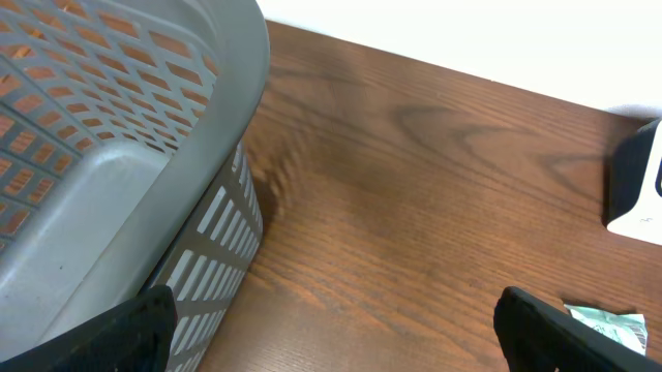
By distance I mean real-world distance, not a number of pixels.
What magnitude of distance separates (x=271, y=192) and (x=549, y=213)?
1.104 feet

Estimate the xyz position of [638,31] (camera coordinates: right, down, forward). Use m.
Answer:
(0.324, -0.165, 0.353)

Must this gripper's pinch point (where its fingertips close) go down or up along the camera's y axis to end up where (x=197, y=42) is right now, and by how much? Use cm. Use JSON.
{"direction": "up", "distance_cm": 12.2}

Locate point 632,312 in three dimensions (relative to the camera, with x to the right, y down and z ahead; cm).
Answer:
(32.8, 13.7, 36.3)

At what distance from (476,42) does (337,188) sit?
260 mm

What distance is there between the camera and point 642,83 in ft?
1.32

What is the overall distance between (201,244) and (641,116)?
1.861ft

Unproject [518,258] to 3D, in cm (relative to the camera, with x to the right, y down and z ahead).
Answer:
(21.3, 8.2, 38.2)

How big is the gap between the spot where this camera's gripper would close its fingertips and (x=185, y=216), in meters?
0.07

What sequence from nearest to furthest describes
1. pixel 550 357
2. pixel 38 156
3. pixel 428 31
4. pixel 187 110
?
pixel 550 357
pixel 187 110
pixel 38 156
pixel 428 31

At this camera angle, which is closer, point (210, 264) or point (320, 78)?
point (210, 264)

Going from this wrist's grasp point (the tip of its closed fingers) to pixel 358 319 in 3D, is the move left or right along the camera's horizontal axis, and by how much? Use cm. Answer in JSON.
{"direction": "right", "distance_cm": 2.9}

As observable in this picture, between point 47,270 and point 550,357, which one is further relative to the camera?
point 47,270

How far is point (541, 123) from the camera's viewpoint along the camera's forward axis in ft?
1.46

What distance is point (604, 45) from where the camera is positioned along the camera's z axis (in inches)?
14.83

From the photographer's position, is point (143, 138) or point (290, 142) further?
point (290, 142)

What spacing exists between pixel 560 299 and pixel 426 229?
0.530 ft

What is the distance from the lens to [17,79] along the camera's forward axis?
0.28m

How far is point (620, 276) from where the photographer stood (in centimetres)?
37.6

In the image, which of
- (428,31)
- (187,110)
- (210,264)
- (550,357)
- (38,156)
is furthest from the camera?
(428,31)

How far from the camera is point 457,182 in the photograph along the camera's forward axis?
0.41 m

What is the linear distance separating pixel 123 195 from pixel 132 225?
0.32 meters

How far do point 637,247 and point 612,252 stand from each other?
0.03m

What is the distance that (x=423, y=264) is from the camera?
1.244ft

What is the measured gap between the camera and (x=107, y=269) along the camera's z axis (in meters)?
0.12

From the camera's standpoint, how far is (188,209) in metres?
0.13

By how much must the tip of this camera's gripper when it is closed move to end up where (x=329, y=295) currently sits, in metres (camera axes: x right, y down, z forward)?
(-0.002, 0.084, 0.271)
